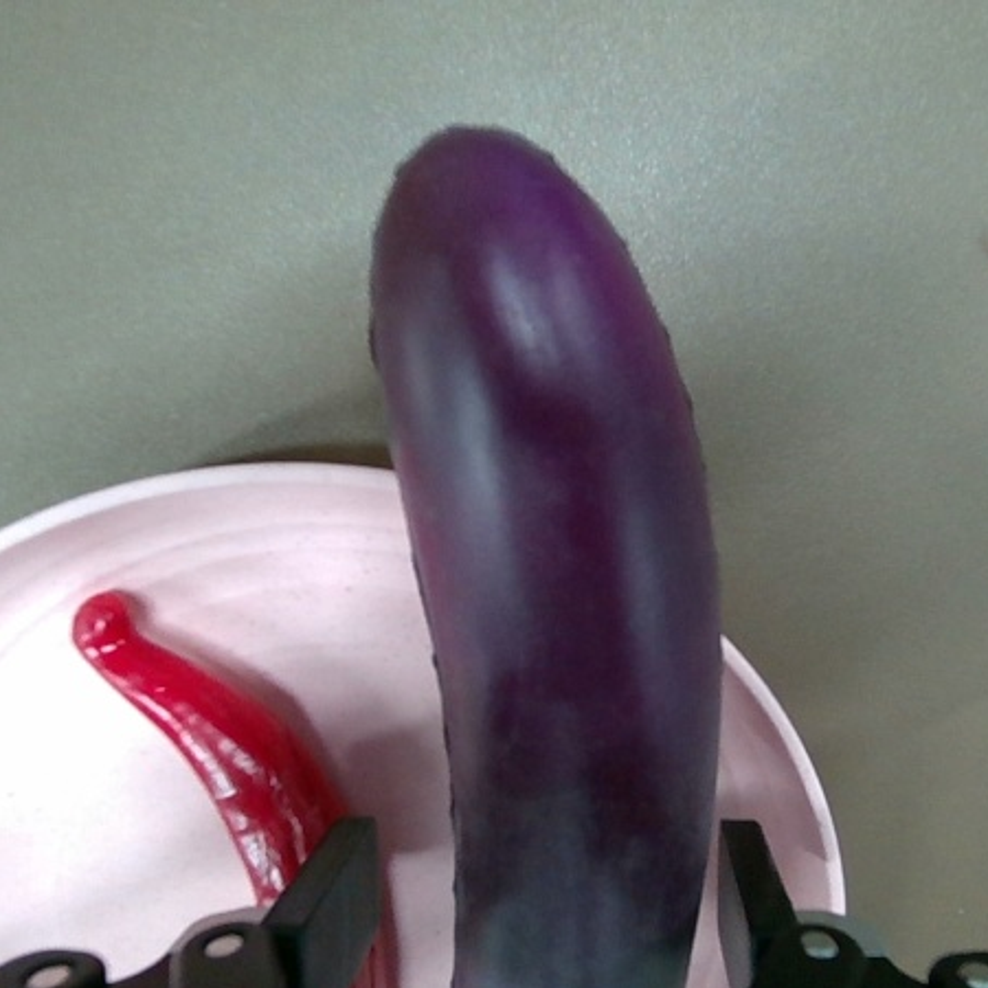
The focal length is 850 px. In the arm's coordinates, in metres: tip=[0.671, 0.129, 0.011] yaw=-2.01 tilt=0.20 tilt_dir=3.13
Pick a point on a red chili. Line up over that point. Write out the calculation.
Red chili: at (214, 736)
Spot straight below the gripper: (545, 794)
Error right in the image ~ -0.063 m
Error up in the image ~ 0.026 m
Image right, in the arm's axes = (cos(yaw), sin(yaw)) = (cos(-2.01), sin(-2.01)) = (-0.425, -0.905)
Image up, in the arm's axes = (-sin(yaw), cos(yaw)) = (0.905, -0.425)
Move = error right * image right + error up * image up = -0.063 * (-0.425, -0.905) + 0.026 * (0.905, -0.425) = (0.050, 0.046) m
New position = tip + move = (0.671, 0.129) + (0.050, 0.046) = (0.721, 0.175) m
Distance to move = sqrt(0.050**2 + 0.046**2) = 0.068 m
Lined up before moving (within 0.02 m)? 0.068 >= 0.02, so no
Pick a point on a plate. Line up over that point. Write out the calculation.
Plate: at (25, 659)
Spot straight below the gripper: (545, 794)
Error right in the image ~ -0.097 m
Error up in the image ~ 0.041 m
Image right, in the arm's axes = (cos(yaw), sin(yaw)) = (cos(-2.01), sin(-2.01)) = (-0.425, -0.905)
Image up, in the arm's axes = (-sin(yaw), cos(yaw)) = (0.905, -0.425)
Move = error right * image right + error up * image up = -0.097 * (-0.425, -0.905) + 0.041 * (0.905, -0.425) = (0.078, 0.070) m
New position = tip + move = (0.671, 0.129) + (0.078, 0.070) = (0.749, 0.199) m
Distance to move = sqrt(0.078**2 + 0.070**2) = 0.105 m
Lined up before moving (within 0.02 m)? 0.105 >= 0.02, so no
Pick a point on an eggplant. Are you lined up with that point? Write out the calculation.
Eggplant: at (552, 635)
Spot straight below the gripper: (545, 794)
Error right in the image ~ 0.001 m
Error up in the image ~ 0.067 m
Image right, in the arm's axes = (cos(yaw), sin(yaw)) = (cos(-2.01), sin(-2.01)) = (-0.425, -0.905)
Image up, in the arm's axes = (-sin(yaw), cos(yaw)) = (0.905, -0.425)
Move = error right * image right + error up * image up = 0.001 * (-0.425, -0.905) + 0.067 * (0.905, -0.425) = (0.060, -0.029) m
New position = tip + move = (0.671, 0.129) + (0.060, -0.029) = (0.731, 0.100) m
Distance to move = sqrt(0.060**2 + (-0.029)**2) = 0.067 m
Lined up (within 0.02 m)? 0.067 >= 0.02, so no
